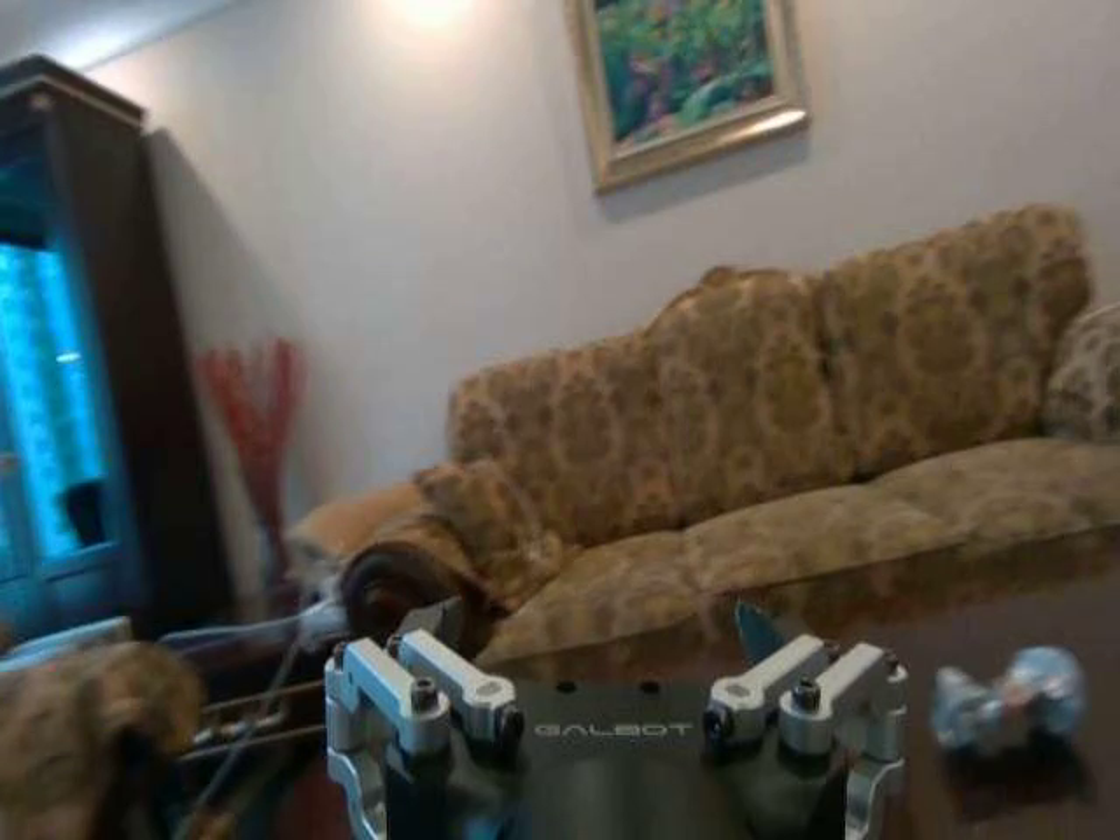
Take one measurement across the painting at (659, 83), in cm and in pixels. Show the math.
Real size ≈ 76.3 cm
Opposite edges: (583, 95), (799, 62)
Apparent size = √((799 − 583)² + (95 − 62)²) = 219 px
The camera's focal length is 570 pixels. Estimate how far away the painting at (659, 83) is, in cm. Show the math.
Distance = focal length × real size ÷ apparent size = 570 × 76.3 ÷ 219 = 198.6 cm
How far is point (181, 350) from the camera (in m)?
2.369
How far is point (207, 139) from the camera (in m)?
2.362
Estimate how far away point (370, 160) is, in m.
2.253
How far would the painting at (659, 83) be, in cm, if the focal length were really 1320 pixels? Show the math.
Distance = focal length × real size ÷ apparent size = 1320 × 76.3 ÷ 219 = 459.9 cm
